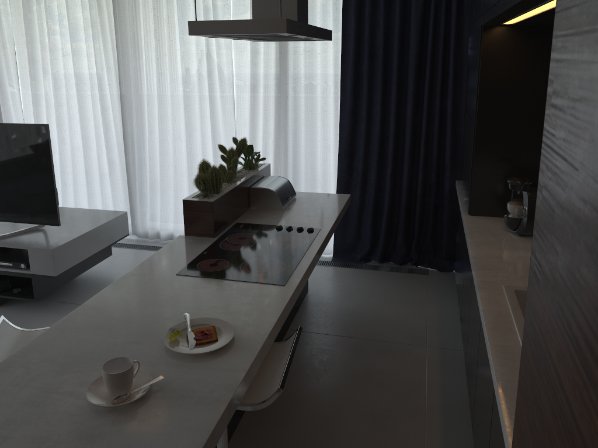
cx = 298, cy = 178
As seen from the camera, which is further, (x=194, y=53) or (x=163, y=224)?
(x=163, y=224)

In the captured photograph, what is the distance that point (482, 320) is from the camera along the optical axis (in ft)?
6.36

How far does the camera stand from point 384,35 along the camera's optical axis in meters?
3.94

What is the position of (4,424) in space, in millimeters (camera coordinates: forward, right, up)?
(1366, -779, -653)

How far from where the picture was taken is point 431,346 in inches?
122

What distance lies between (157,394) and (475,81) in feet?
8.15

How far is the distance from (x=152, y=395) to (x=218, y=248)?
45.6 inches

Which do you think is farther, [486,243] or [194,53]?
[194,53]

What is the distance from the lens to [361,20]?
4.00 m

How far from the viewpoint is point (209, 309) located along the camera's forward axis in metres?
1.98

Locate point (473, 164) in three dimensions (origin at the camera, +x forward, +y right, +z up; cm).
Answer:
(306, 103, 8)

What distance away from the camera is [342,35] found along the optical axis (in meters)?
4.03

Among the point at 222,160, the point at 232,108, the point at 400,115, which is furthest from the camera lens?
the point at 232,108

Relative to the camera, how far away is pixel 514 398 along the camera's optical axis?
4.77 ft

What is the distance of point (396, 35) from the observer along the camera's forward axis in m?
3.91

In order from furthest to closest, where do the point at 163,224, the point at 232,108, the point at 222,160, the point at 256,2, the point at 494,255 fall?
the point at 163,224, the point at 232,108, the point at 222,160, the point at 256,2, the point at 494,255

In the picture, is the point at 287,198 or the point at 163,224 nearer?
the point at 287,198

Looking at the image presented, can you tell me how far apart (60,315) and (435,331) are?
8.23 ft

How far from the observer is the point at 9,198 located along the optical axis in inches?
141

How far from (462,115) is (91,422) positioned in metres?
3.36

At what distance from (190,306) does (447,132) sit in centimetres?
269

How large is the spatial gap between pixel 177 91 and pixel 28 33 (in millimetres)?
1530

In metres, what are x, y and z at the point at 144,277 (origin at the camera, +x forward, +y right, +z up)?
(2.28, -0.68, -0.44)
